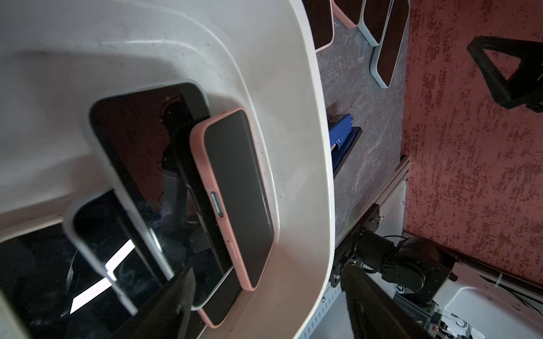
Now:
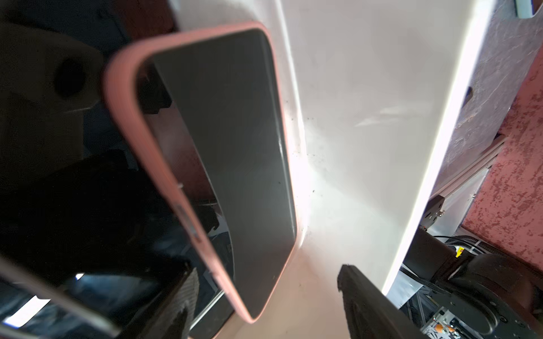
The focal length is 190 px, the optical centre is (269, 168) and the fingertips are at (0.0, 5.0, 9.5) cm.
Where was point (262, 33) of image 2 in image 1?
[242, 110]
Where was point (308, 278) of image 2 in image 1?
[286, 265]
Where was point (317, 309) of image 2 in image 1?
[296, 285]
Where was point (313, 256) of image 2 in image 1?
[287, 247]
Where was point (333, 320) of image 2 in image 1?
[306, 293]
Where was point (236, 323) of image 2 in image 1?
[244, 300]
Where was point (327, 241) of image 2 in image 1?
[294, 234]
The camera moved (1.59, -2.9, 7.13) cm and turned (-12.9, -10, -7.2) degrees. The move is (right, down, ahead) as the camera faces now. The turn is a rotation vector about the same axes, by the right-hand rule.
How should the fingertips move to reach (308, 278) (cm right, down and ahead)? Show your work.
Match in image 1: (286, 265)
Lens distortion: small
Without the rotation = (286, 265) rotated by (12.9, 10, 7.2) degrees = (308, 221)
Shift in y = 221 − 278 = -57 px
Pixels from centre = 221 − 168 = 53 px
Depth = (focal length × move down − pixels from centre × move ahead) ÷ shift = (190 × (-2.9) − 53 × 7.13) ÷ (-57) = (-551 − 377.89) ÷ (-57) = -928.89 ÷ (-57) = 16.3 cm
Right of the camera ≈ 3.3 cm
Down from the camera ≈ 8.9 cm
Offset = (right, down, depth) − fingertips = (3.3, 8.9, 16.3) − (0.0, 5.0, 9.5) = (3.3, 3.9, 6.8) cm
If I closed now, would that point be between the fingertips? no
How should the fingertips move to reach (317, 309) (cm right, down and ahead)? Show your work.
Match in image 1: (296, 285)
Lens distortion: small
Without the rotation = (296, 285) rotated by (12.9, 10, 7.2) degrees = (315, 239)
Shift in y = 239 − 309 = -70 px
Pixels from centre = 239 − 168 = 71 px
Depth = (focal length × move down − pixels from centre × move ahead) ÷ shift = (190 × (-2.9) − 71 × 7.13) ÷ (-70) = (-551 − 506.23) ÷ (-70) = -1057.23 ÷ (-70) = 15.1 cm
Right of the camera ≈ 3.8 cm
Down from the camera ≈ 10.5 cm
Offset = (right, down, depth) − fingertips = (3.8, 10.5, 15.1) − (0.0, 5.0, 9.5) = (3.8, 5.5, 5.6) cm
If I closed now, would that point be between the fingertips? no
